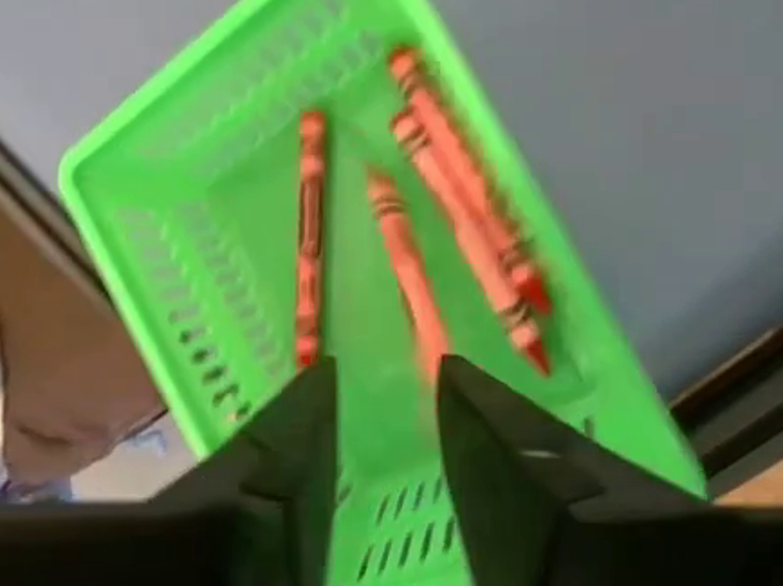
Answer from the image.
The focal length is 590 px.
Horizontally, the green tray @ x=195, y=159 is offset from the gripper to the left.
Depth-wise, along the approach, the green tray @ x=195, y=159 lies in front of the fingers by 10.4 cm.
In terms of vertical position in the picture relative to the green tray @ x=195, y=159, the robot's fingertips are further down.
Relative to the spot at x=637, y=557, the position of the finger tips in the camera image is higher.
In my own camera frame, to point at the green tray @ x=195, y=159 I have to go up.
